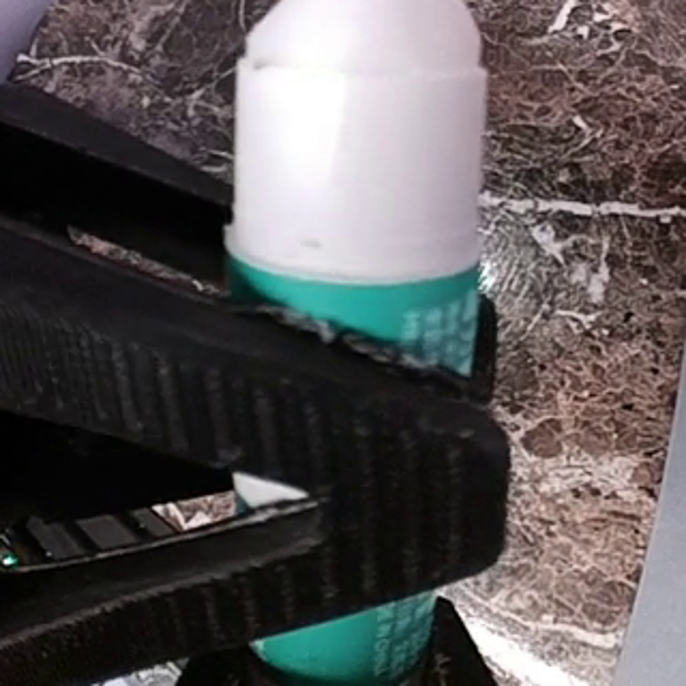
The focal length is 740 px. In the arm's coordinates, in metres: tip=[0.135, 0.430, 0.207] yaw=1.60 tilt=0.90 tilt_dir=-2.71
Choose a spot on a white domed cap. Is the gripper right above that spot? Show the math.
White domed cap: at (363, 18)
Going straight down, the gripper lands at: (334, 629)
Gap right in the picture ≈ 0.030 m
Gap up in the picture ≈ 0.052 m
Picture right, in the arm's axes = (cos(yaw), sin(yaw)) = (cos(1.60), sin(1.60)) = (-0.029, 1.000)
Picture up, in the arm's axes = (-sin(yaw), cos(yaw)) = (-1.000, -0.029)
Move = gap right × picture right + gap up × picture up = 0.030 × (-0.029, 1.000) + 0.052 × (-1.000, -0.029) = (-0.053, 0.028) m
Goal = tip + move = (0.135, 0.430) + (-0.053, 0.028) = (0.082, 0.458) m
Distance to move = √((-0.053)² + 0.028²) = 0.060 m
Lined up (within 0.02 m)? 0.060 ≥ 0.02, so no
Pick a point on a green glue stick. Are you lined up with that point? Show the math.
Green glue stick: at (354, 232)
Going straight down, the gripper lands at: (334, 629)
Gap right in the picture ≈ 0.025 m
Gap up in the picture ≈ 0.037 m
Picture right, in the arm's axes = (cos(yaw), sin(yaw)) = (cos(1.60), sin(1.60)) = (-0.029, 1.000)
Picture up, in the arm's axes = (-sin(yaw), cos(yaw)) = (-1.000, -0.029)
Move = gap right × picture right + gap up × picture up = 0.025 × (-0.029, 1.000) + 0.037 × (-1.000, -0.029) = (-0.038, 0.024) m
Goal = tip + move = (0.135, 0.430) + (-0.038, 0.024) = (0.097, 0.454) m
Distance to move = √((-0.038)² + 0.024²) = 0.045 m
Lined up (within 0.02 m)? 0.045 ≥ 0.02, so no
